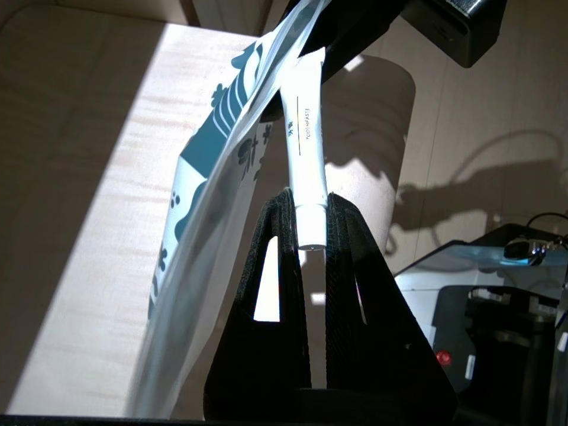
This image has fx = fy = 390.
How far from the camera would you say the point at [480, 264] is? Roughly is fine.

It's roughly 759mm from the lens.

Compute the depth of the point at [109, 174] in camera coordinates. Roughly is fine.

288mm.

From the camera, how far is the point at [445, 218]? Roughly is fine.

Estimated at 1037mm.

I'd like the distance from the camera to the point at [7, 231]. Roughly is fine.

The camera is 280mm from the point at [7, 231].

If I'm looking through this camera, how far away is the point at [31, 19]? Roughly is fine.

Close to 337mm.

In this picture, how far from the camera is the point at [345, 249]? Roughly is fine.

About 101mm.

Say how far the point at [445, 218] is from the point at [480, 264]. Roughly is fine.

I'd say 295mm.

The point at [359, 109] — depth? Roughly is fine.

About 292mm from the camera.

